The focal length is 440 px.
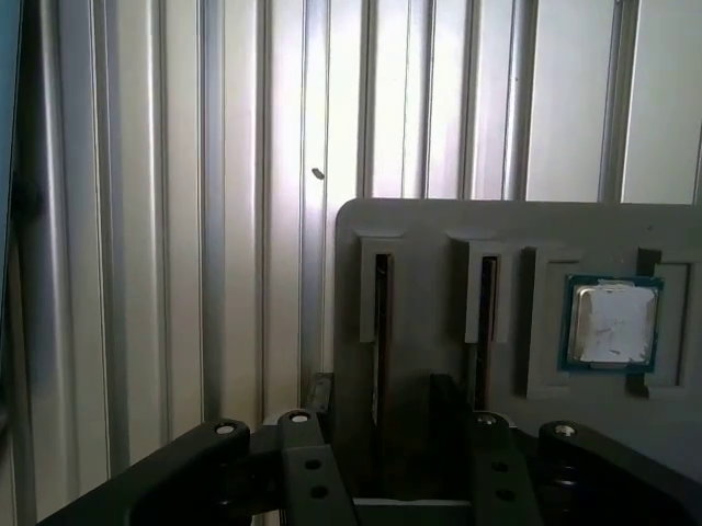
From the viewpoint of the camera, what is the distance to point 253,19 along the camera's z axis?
16.3cm

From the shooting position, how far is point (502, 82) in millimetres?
167

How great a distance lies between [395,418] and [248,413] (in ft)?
0.201

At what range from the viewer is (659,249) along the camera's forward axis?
16.4cm

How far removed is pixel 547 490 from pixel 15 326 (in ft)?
0.649

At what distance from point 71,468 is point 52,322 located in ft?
0.207

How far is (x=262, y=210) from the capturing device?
0.561 feet

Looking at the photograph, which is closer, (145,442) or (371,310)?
(371,310)

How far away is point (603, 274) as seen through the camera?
163 millimetres

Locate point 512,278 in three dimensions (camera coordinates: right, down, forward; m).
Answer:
(0.061, 0.004, 0.163)

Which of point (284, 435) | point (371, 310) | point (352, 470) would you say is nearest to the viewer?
point (284, 435)

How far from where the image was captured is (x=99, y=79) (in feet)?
0.537

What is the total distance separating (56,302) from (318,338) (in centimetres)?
10.6

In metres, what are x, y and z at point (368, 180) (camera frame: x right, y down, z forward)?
(0.006, -0.034, 0.170)

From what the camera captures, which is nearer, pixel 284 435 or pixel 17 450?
pixel 284 435

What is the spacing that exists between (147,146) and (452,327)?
13.7 cm

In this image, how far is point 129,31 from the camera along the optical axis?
162 millimetres

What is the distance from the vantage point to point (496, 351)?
16.8 centimetres

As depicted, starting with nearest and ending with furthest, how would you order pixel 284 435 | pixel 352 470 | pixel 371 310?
pixel 284 435, pixel 371 310, pixel 352 470

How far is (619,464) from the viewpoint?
9.0 centimetres

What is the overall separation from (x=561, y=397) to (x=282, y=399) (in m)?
0.113

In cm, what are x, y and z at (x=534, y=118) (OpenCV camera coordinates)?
(7.2, -5.9, 16.9)
